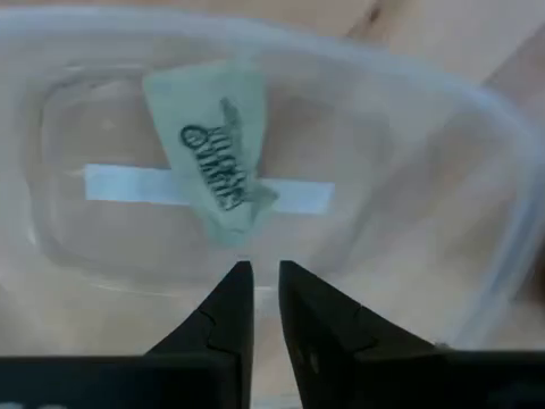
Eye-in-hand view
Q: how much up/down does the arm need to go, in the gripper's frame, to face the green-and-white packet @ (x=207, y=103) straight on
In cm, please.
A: Up 4.8 cm.
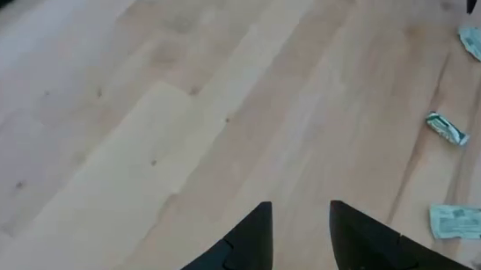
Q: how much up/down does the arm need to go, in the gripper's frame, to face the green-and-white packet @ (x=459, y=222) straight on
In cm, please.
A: Down 9.7 cm.
